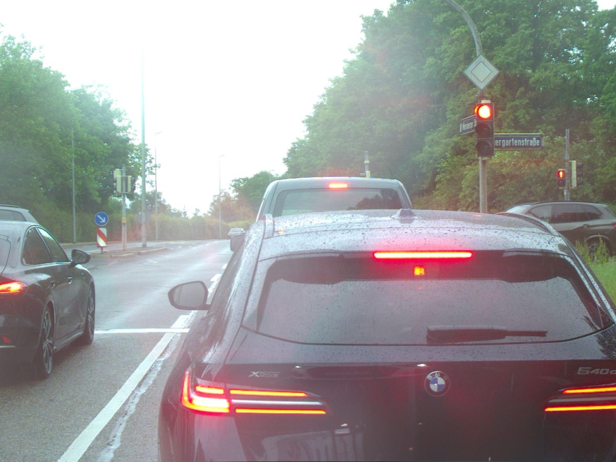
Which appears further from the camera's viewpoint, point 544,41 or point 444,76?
point 444,76

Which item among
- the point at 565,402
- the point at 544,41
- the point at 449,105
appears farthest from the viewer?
the point at 449,105

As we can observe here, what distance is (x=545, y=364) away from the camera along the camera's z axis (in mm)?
4141

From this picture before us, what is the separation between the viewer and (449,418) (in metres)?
4.18

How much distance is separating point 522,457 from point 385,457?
1.40 feet

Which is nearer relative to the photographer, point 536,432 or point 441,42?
point 536,432

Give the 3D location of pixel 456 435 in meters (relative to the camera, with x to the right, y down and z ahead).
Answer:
(0.46, 0.63, 4.12)

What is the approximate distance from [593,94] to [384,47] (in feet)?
44.8

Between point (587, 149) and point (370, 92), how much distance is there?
22.2m

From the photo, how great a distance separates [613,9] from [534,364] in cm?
4999

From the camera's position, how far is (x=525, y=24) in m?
60.3

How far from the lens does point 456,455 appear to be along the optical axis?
412cm

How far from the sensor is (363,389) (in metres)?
4.12

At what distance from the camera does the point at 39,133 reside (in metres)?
79.0

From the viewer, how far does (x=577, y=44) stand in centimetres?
6186

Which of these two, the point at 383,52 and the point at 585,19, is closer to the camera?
the point at 585,19

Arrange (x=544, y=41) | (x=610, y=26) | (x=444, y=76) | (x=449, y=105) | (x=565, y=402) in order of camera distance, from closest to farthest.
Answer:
(x=565, y=402) < (x=610, y=26) < (x=544, y=41) < (x=449, y=105) < (x=444, y=76)

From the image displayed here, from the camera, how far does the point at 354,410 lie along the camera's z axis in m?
4.14

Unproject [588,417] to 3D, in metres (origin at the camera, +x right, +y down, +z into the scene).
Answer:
(0.88, 0.58, 4.14)

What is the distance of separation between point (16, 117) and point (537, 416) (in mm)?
78385

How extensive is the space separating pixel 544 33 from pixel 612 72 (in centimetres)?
1174

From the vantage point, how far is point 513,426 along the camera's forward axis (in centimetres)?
416

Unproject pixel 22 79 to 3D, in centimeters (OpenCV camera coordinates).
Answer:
(-1728, -912, 7969)
